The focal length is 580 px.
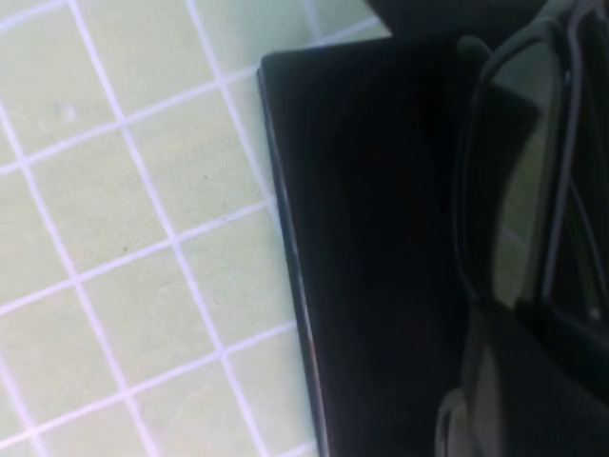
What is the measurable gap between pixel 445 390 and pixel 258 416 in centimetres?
7.5

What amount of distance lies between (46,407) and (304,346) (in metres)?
0.105

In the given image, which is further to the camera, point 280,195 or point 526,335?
point 280,195

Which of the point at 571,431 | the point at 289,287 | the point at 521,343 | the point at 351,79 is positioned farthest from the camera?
the point at 289,287

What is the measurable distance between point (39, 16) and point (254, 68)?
0.082m

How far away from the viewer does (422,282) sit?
0.677ft

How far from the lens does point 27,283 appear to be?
0.224 meters

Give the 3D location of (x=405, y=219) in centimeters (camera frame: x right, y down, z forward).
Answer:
(3.7, -0.8, 20.4)

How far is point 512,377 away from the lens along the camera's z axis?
0.267ft

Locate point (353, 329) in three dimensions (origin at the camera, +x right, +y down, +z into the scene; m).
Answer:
(0.018, 0.032, 0.207)

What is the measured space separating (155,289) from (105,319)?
0.023 metres

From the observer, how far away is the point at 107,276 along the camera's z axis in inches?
8.83

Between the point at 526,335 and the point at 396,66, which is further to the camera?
the point at 396,66

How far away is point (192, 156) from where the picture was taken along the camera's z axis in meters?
0.222

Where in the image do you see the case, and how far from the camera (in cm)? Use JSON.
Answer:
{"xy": [371, 239], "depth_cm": 20.5}

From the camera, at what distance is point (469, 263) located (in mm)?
202

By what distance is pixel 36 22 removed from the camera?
0.218 metres

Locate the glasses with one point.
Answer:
(519, 190)

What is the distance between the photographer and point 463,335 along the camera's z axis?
208mm
